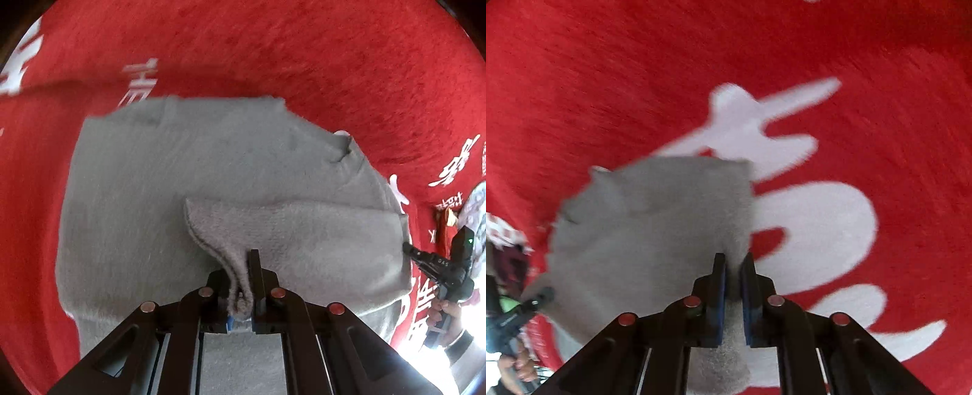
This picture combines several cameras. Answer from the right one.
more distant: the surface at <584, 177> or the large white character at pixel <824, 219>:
the surface at <584, 177>
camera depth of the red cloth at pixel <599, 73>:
5.2 inches
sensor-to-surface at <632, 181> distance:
7.8 inches
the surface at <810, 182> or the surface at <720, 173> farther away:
the surface at <720, 173>
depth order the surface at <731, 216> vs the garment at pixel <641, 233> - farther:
the garment at pixel <641, 233>
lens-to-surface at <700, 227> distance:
6.0 inches
